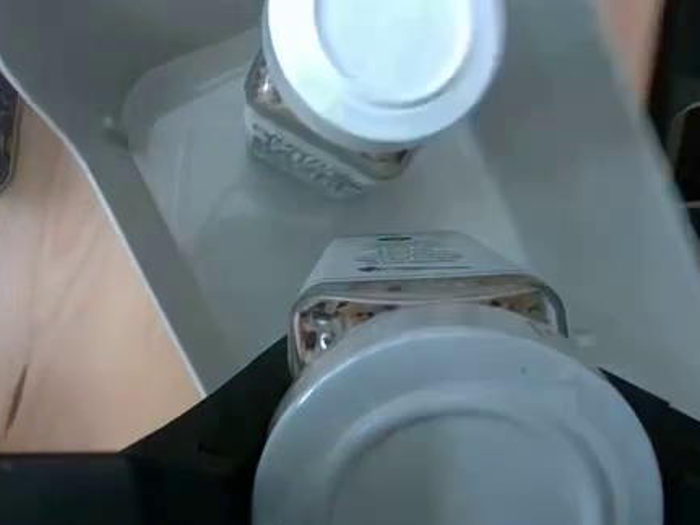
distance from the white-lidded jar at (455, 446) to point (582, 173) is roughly 5.0 inches
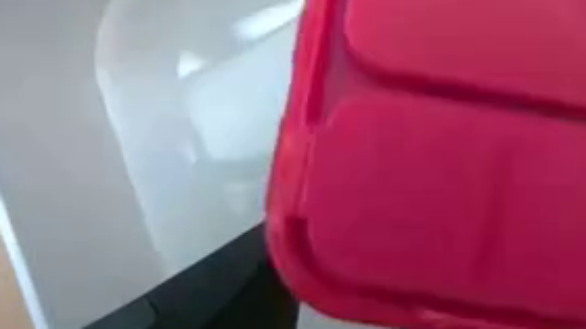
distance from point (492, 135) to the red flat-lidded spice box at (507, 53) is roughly 0.3 inches
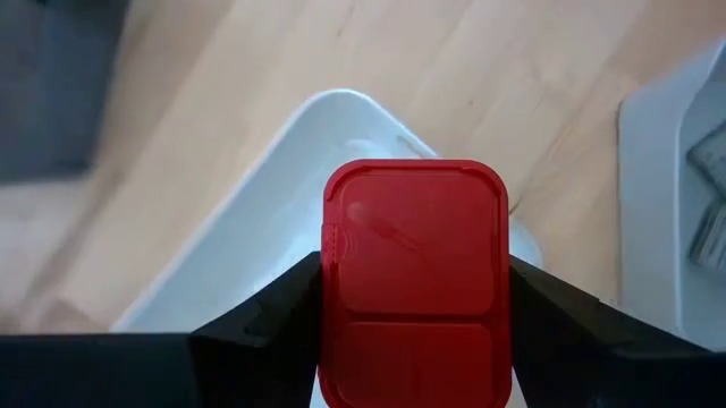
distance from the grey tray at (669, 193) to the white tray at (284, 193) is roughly 9.1 inches
